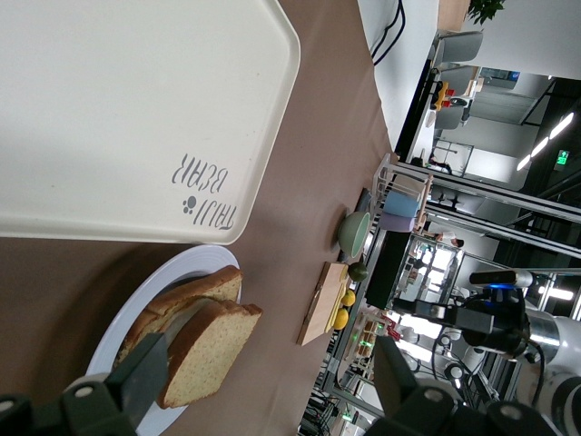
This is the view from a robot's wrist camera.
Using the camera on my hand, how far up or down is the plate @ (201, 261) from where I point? Up by 0.6 centimeters.
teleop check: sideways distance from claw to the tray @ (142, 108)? Left by 10.5 centimeters.
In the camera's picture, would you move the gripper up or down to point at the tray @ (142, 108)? Up.
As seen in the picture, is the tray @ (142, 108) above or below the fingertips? Above.
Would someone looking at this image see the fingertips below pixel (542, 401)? No.
